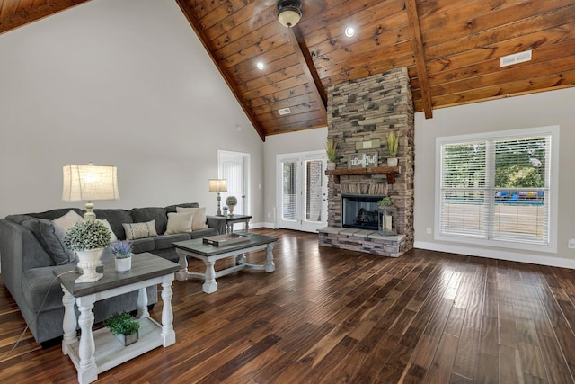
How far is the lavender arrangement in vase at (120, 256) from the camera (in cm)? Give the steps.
Edge pixels: (121, 240), (121, 272)
True size ≈ 23.7 cm
Size in pixels = 272 - 240 = 32 px
Focal length ≈ 270 px
Depth = focal length · true size / size in pixels = 270 · 23.7 / 32 = 200.0 cm
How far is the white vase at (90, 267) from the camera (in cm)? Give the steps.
Edge pixels: (89, 249), (89, 282)
True size ≈ 22.2 cm
Size in pixels = 282 - 249 = 33 px
Depth = focal length · true size / size in pixels = 270 · 22.2 / 33 = 181.6 cm
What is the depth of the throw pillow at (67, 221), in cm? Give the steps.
Edge pixels: (57, 227), (77, 212)
True size ≈ 30.4 cm
Size in pixels = √((77 - 57)² + (227 - 212)²) = 25 px
Depth = focal length · true size / size in pixels = 270 · 30.4 / 25 = 328.3 cm
